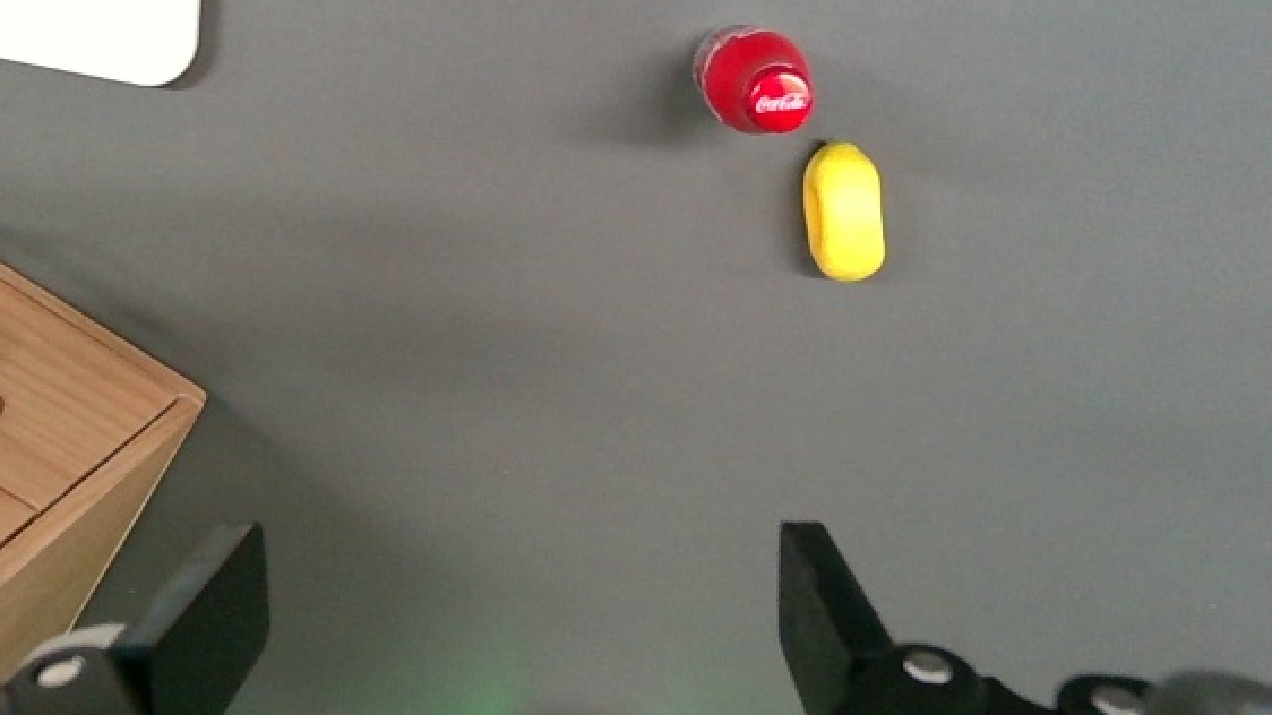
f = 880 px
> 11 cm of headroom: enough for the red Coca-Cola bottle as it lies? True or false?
false
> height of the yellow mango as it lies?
It's 4.9 cm tall.
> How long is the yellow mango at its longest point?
I'd put the yellow mango at 8.2 cm.
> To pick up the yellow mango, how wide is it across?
Roughly 4.2 cm.
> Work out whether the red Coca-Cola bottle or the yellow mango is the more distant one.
My answer is the yellow mango.
